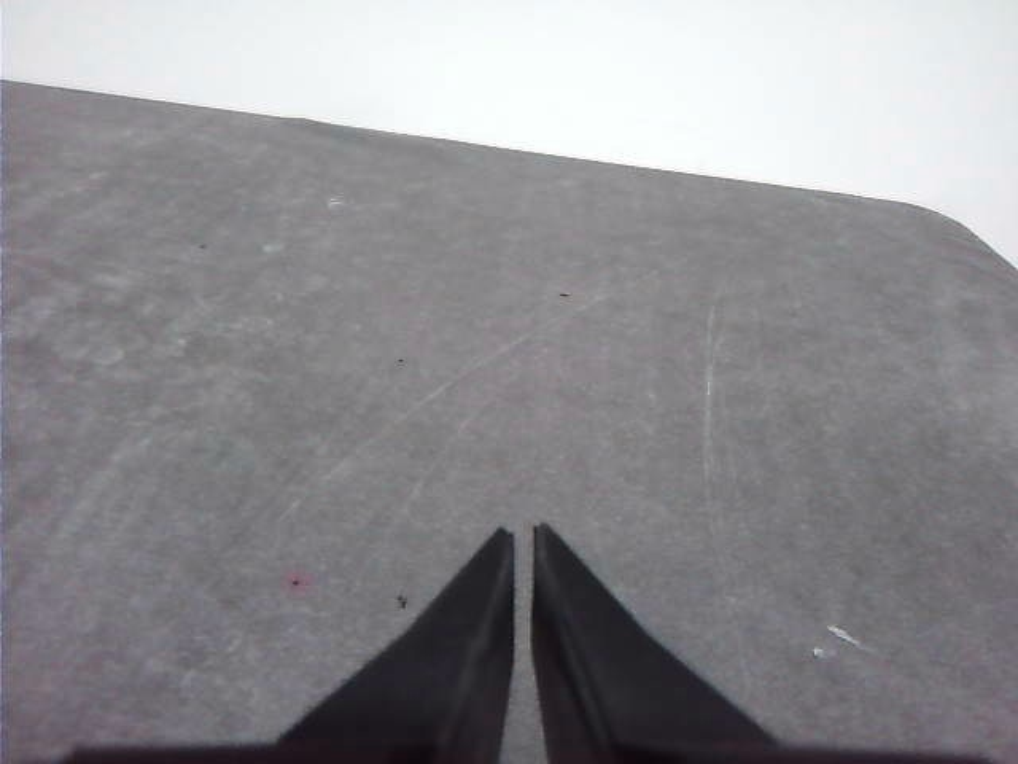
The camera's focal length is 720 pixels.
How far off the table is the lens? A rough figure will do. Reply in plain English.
The camera is 0.20 metres above the table.

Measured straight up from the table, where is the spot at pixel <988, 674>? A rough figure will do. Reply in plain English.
The spot at pixel <988, 674> is 0.00 metres above the table.

